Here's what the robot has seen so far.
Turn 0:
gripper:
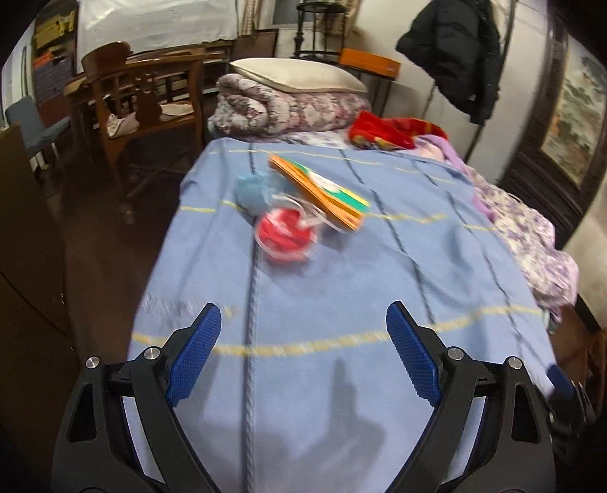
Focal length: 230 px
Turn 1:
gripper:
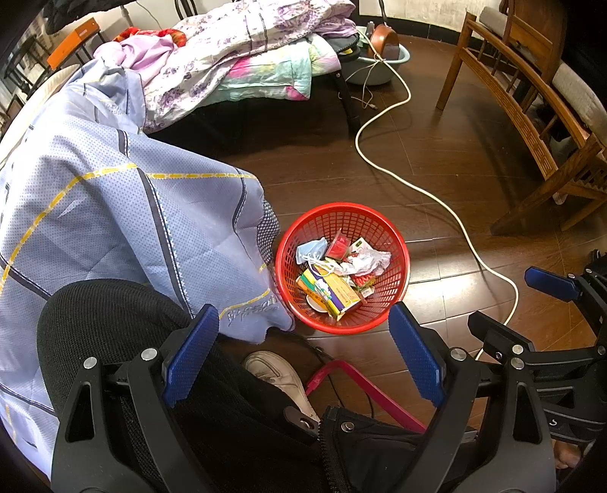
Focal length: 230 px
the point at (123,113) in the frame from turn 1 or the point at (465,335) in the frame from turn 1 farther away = The point at (465,335) in the frame from turn 1
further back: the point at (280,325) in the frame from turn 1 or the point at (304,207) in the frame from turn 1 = The point at (304,207) in the frame from turn 1
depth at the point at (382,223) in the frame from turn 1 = 36.7 centimetres
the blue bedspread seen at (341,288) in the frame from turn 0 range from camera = 20.4 centimetres
